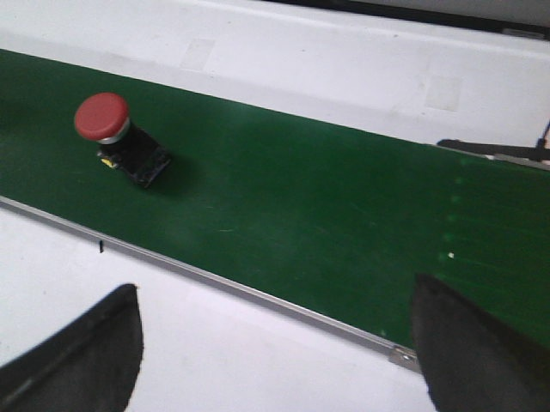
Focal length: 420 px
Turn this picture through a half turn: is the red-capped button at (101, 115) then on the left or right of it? Right.
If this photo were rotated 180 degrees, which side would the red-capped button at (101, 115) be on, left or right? Right.
